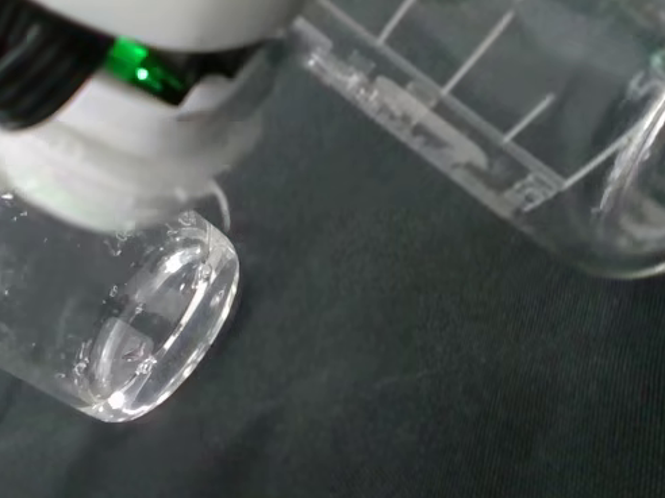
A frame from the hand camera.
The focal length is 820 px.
### Range to point 192,329 (centimeters)? Leave out the unit.
21.7

### How far is point 253,358 from me, looking through this camera (centimeters)? Leave out the unit.
19.9

### Measure how far point 391,178 and point 231,481 are from each other. Use centimeters. Leave out the unit.
8.2

### I'd like to know which is nearer the camera: point 231,481 or point 81,320.
point 231,481

